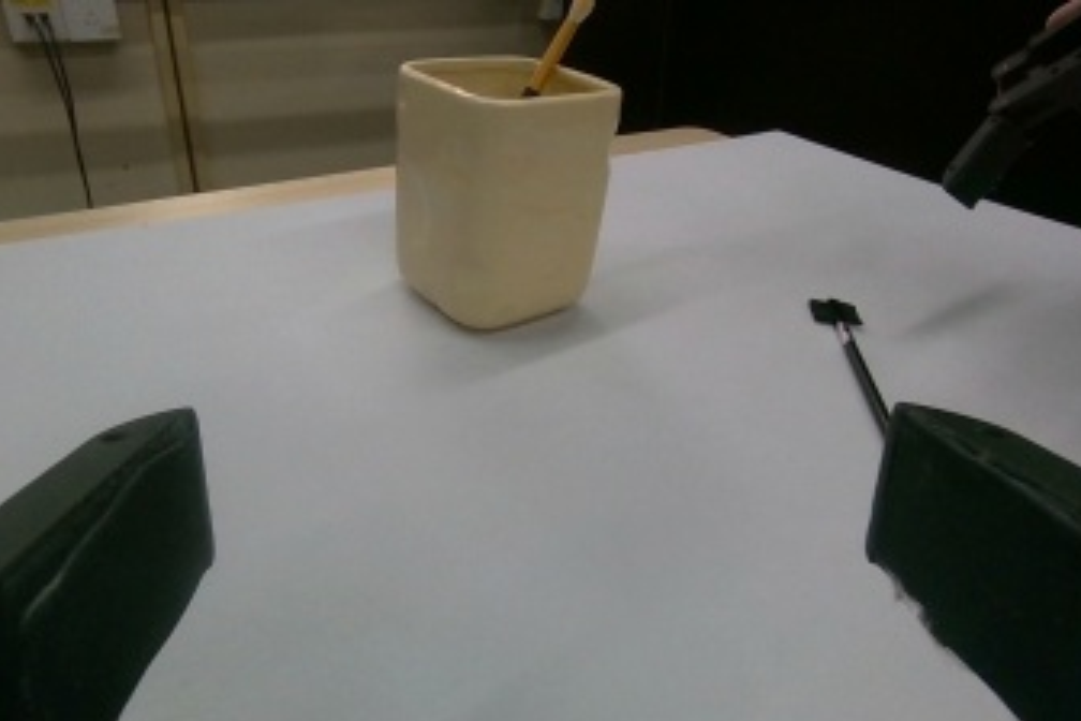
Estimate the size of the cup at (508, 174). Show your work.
Real size: about 13.7 cm
Edge pixels: (508, 59), (508, 323)
Apparent size = 323 - 59 = 264 px
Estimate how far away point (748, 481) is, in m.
0.268
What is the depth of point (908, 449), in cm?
8.1
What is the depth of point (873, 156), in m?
1.087
